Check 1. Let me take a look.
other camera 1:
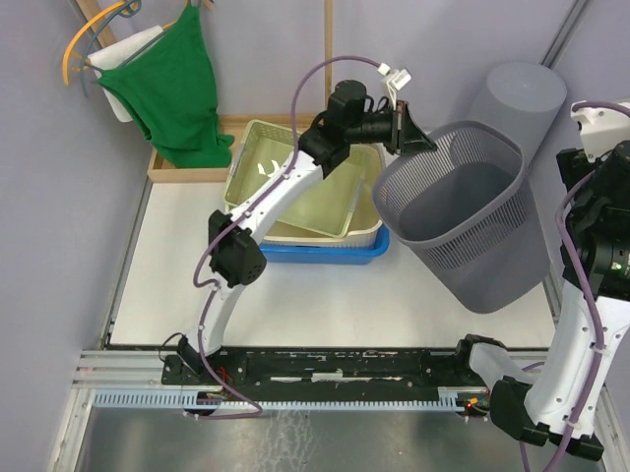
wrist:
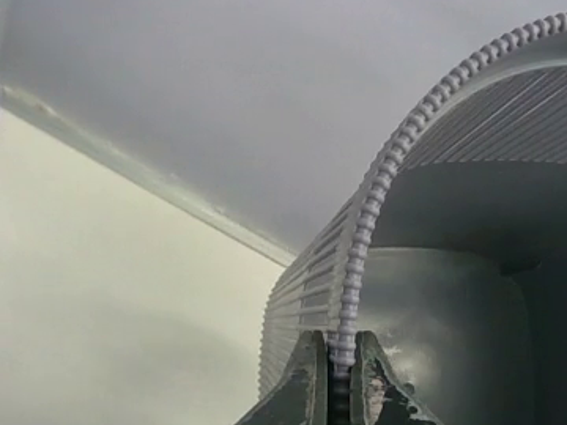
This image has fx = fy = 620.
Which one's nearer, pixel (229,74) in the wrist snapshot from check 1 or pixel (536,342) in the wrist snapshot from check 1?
pixel (536,342) in the wrist snapshot from check 1
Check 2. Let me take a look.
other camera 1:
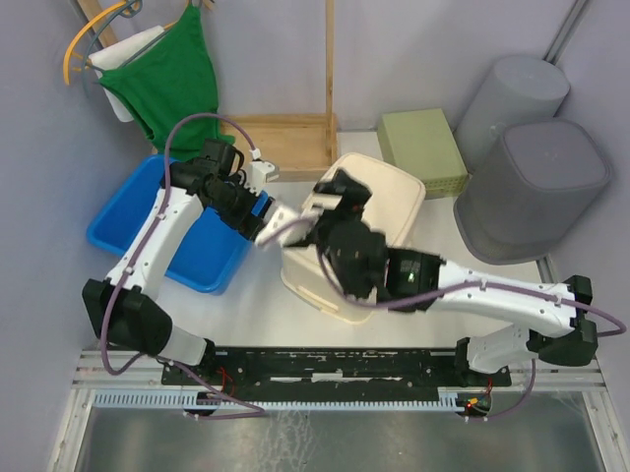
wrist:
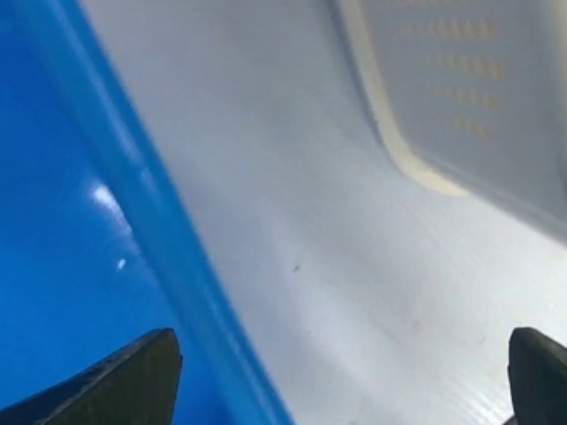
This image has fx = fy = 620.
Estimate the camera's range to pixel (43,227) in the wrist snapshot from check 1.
52.3 cm
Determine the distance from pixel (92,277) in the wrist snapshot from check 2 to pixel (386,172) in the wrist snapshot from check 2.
16.0 cm
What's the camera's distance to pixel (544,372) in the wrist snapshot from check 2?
11.3 cm
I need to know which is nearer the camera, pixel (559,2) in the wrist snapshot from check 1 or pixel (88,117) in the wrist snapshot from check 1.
pixel (559,2) in the wrist snapshot from check 1
